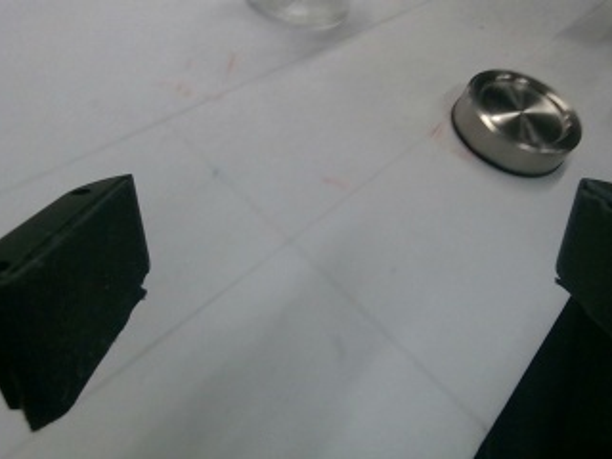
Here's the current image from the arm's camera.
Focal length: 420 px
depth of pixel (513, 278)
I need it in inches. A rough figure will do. Roughly 8 inches.
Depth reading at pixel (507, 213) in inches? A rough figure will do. It's 8 inches away.
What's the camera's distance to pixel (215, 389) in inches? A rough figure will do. 6 inches, roughly.
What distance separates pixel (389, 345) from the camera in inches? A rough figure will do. The camera is 6 inches from pixel (389, 345).
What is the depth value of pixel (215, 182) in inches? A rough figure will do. 8 inches, roughly.
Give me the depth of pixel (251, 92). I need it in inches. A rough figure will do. Looks like 9 inches.
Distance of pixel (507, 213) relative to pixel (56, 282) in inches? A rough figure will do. Estimated: 8 inches.
